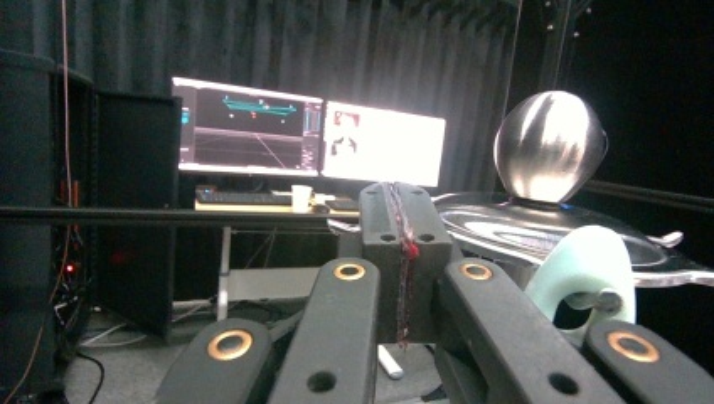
point <39, 330> camera range (millimetres): 1096
point <344, 276> camera range (millimetres): 73
point <34, 255> camera range (millimetres): 1044
point <74, 332> camera range (millimetres): 1482
